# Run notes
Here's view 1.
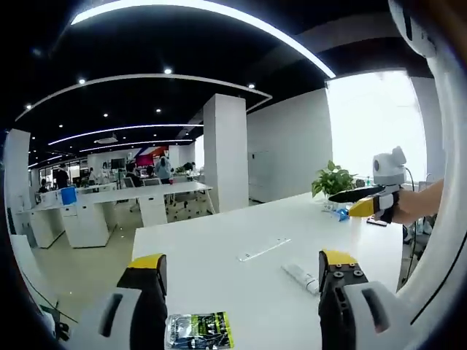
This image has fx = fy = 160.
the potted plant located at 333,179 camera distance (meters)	0.98
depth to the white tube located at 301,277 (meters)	0.42
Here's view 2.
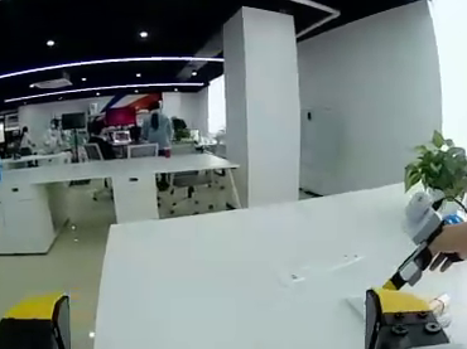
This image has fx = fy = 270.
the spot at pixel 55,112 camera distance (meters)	4.82
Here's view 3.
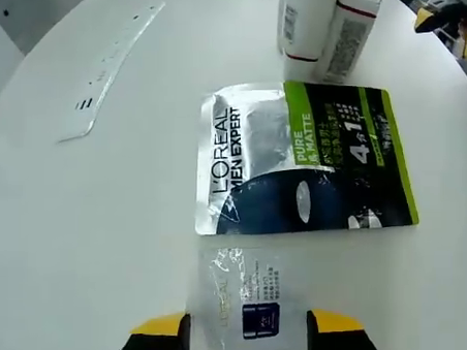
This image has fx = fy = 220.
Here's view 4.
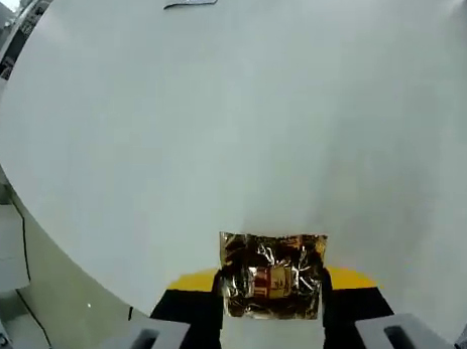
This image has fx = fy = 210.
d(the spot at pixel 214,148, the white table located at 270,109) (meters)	0.05
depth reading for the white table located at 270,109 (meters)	0.14
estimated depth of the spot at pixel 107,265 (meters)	0.16
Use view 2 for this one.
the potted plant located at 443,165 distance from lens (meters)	0.86
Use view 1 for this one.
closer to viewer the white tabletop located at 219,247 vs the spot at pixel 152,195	white tabletop located at 219,247
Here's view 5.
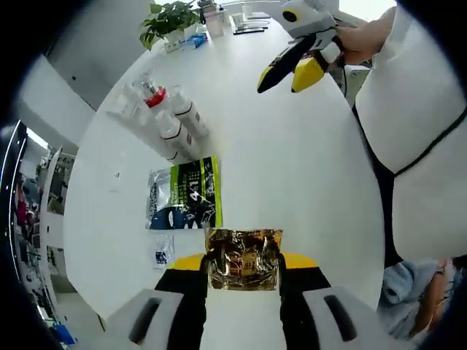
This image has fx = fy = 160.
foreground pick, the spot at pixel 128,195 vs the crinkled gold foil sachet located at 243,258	crinkled gold foil sachet located at 243,258
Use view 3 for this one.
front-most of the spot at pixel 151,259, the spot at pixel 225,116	spot at pixel 151,259
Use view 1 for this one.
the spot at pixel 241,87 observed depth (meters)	2.53
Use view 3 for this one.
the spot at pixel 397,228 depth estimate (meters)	0.12
